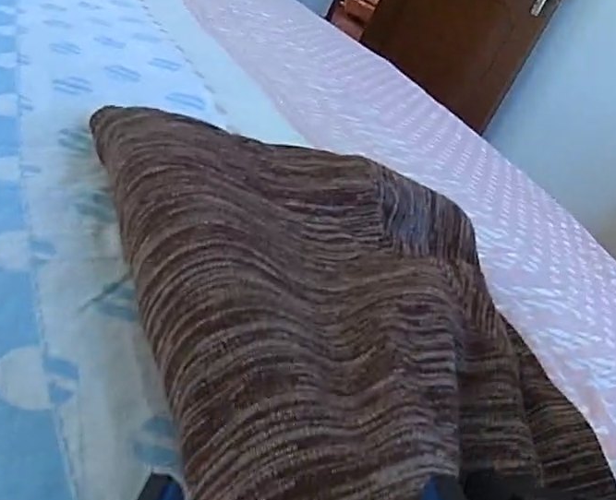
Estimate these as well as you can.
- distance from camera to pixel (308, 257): 0.234 meters
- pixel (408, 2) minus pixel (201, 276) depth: 2.449 meters
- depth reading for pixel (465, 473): 0.189 meters
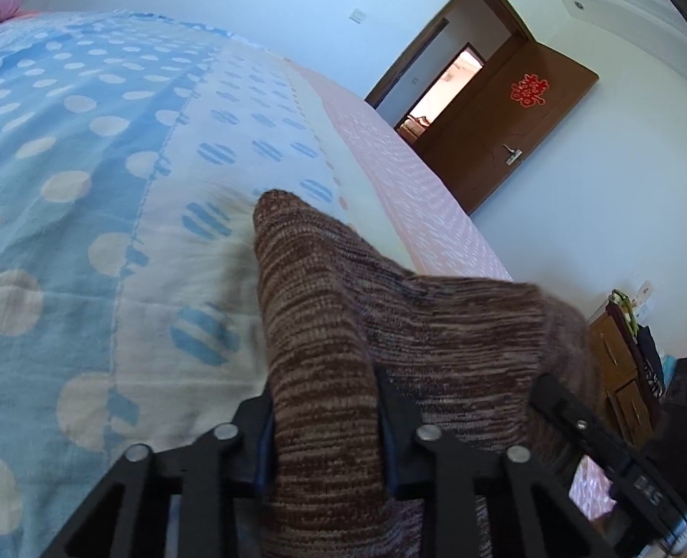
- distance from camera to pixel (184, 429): 0.079 meters
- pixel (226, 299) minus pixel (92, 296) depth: 0.039 meters
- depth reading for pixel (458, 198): 2.170 meters
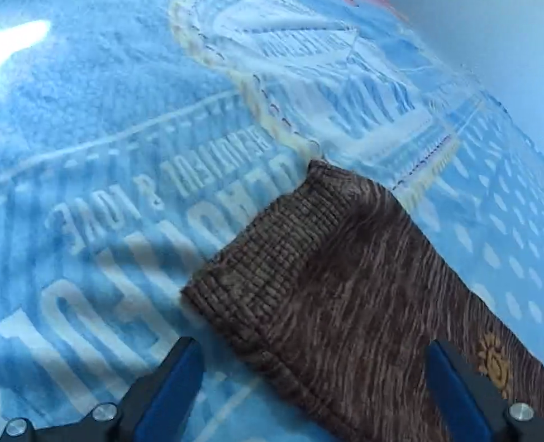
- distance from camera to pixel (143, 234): 0.121 meters
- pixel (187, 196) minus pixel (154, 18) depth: -0.066 meters
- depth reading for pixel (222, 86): 0.196 meters
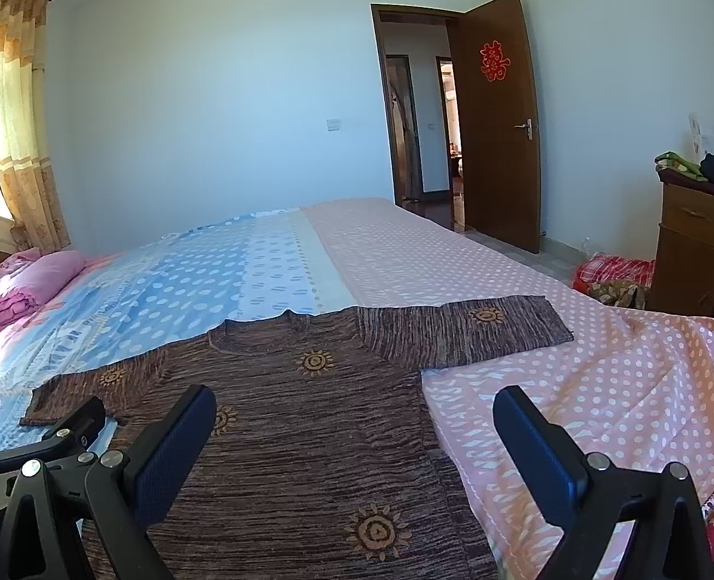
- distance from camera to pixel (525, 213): 2.260 meters
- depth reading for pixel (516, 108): 1.968 meters
